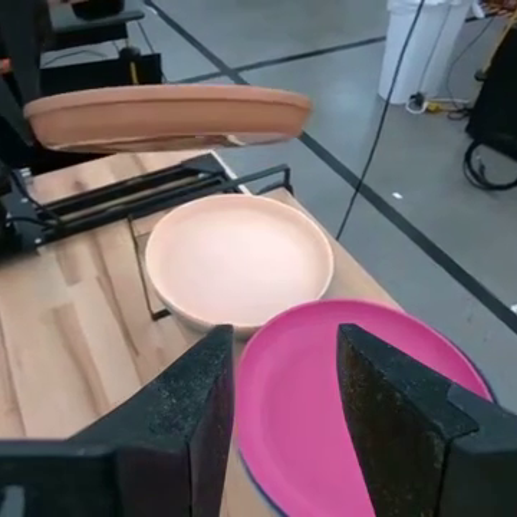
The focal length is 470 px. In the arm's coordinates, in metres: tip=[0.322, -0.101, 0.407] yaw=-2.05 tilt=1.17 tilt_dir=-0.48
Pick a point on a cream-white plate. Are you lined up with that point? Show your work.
Cream-white plate: pixel (239, 259)
Spot straight below the gripper: below the image
Offset right in the image ≈ -0.022 m
Offset up in the image ≈ 0.300 m
Image right, in the arm's axes = (cos(yaw), sin(yaw)) = (cos(-2.05), sin(-2.05)) = (-0.461, -0.887)
Image up, in the arm's axes = (-sin(yaw), cos(yaw)) = (0.887, -0.461)
Move = offset right × image right + offset up × image up = -0.022 × (-0.461, -0.887) + 0.300 × (0.887, -0.461) = (0.276, -0.119) m
Target = tip + move = (0.322, -0.101) + (0.276, -0.119) = (0.598, -0.220) m
Distance to move = √(0.276² + (-0.119)²) = 0.301 m
Lined up (within 0.02 m)? 0.301 ≥ 0.02, so no
